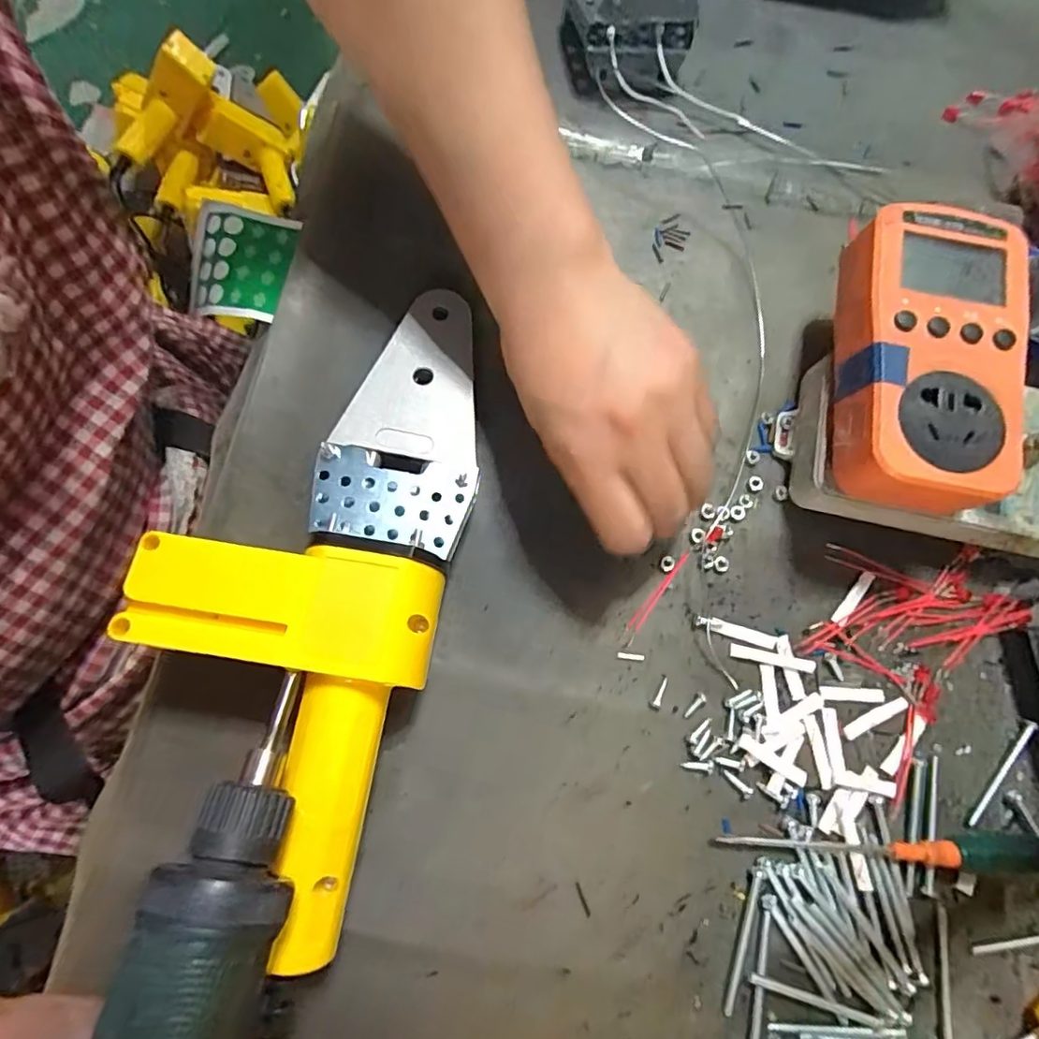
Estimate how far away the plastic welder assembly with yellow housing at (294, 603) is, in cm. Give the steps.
Edge pixels: (471, 355), (267, 972)
Real size ≈ 27.7 cm
Size in pixels = √((471 − 267)² + (972 − 355)²) = 650 px
Focal length ≈ 560 px
Depth = focal length × real size / size in pixels = 560 × 27.7 / 650 = 23.9 cm
